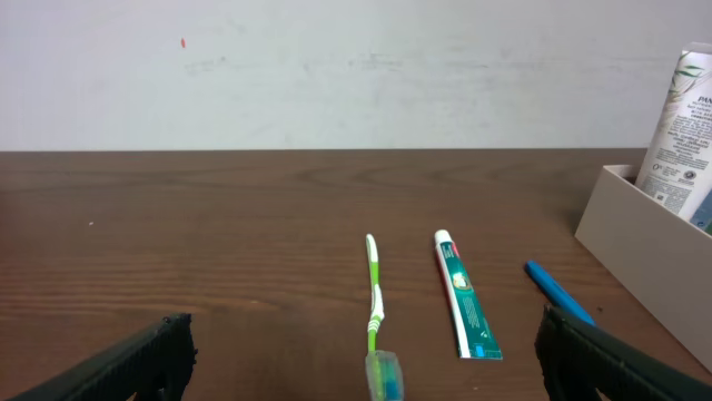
Q1. If you faced the camera, which of your ears, left or right, would be nearer to the tube at 673,179?
A1. Left.

Q2. Suppose the frame were flipped horizontally; would the toothbrush at 384,374 then be leftward of the tube at 673,179?
A2. No.

